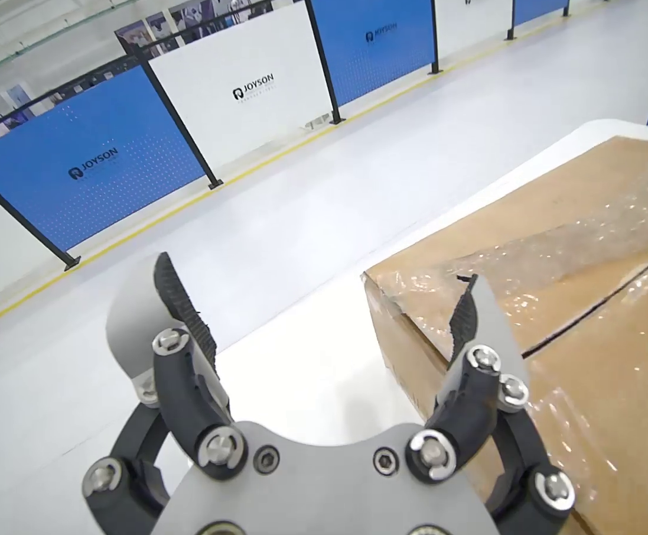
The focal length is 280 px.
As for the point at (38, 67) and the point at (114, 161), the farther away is the point at (38, 67).
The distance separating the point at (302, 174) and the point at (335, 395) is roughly two hundred fifteen centimetres.
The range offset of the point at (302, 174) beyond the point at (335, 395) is one hundred ninety-four centimetres.
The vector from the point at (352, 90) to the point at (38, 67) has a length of eight hundred twenty-two centimetres.
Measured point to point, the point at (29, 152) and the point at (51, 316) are one hundred nineteen centimetres apart.
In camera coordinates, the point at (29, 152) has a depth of one hundred eighty-eight centimetres.
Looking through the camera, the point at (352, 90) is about two hundred eighty centimetres away.
